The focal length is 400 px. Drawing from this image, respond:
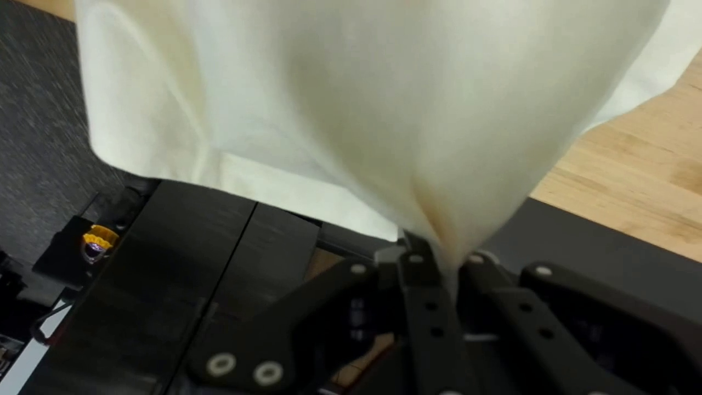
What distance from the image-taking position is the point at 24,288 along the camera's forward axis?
19.341ft

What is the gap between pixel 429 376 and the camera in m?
0.072

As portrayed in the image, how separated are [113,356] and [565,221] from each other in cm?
196.2

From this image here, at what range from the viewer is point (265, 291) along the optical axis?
2.118 metres

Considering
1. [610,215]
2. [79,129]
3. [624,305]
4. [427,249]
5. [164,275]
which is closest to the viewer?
[624,305]

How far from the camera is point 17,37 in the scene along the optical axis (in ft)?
6.246

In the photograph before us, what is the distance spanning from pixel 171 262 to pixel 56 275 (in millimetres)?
931

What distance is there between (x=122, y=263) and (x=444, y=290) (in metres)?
2.235

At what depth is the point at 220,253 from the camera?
2.144 metres

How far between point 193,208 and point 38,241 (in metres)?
3.334

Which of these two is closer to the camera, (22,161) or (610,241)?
(610,241)

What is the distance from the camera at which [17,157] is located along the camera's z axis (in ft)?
9.534

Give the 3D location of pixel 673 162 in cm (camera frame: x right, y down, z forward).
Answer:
(24.3, -2.7, 30.3)

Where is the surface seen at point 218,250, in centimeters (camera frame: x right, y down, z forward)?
(-70.8, 28.4, 214.8)

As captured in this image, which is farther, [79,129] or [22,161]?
[22,161]

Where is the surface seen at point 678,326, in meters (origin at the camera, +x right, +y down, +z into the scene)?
(0.079, 0.031, 0.097)

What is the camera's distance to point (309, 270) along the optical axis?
2399 millimetres

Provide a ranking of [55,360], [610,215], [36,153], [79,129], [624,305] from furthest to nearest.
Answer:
[36,153], [79,129], [55,360], [610,215], [624,305]

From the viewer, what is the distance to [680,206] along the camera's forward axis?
33.7 cm

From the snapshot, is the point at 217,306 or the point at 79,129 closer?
the point at 217,306

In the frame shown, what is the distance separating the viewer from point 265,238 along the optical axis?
2282 millimetres

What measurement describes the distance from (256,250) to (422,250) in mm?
2178

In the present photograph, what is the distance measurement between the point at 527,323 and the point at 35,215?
474.9 cm
